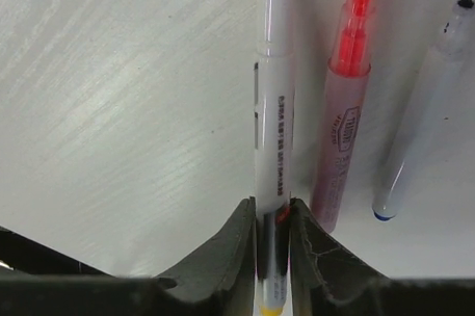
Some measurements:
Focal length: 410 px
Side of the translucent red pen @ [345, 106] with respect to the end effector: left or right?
right

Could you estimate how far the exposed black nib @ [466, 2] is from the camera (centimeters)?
8.8 cm

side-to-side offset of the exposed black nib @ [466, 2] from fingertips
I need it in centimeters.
right by 4.3 cm

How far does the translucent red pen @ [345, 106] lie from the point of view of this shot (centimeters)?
10.8 cm

